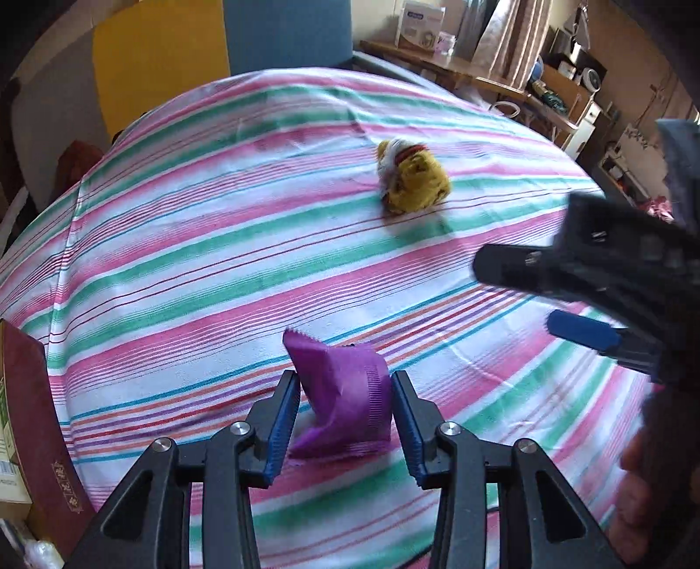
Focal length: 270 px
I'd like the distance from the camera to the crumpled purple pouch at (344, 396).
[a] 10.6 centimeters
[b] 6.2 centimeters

[a] 10.6 centimeters

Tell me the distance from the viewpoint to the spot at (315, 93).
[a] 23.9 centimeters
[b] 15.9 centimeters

[a] 23.9 centimeters

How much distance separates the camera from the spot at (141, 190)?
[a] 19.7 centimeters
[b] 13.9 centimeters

[a] 19.7 centimeters

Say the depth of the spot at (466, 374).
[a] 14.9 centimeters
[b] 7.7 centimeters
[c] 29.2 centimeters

[a] 14.9 centimeters

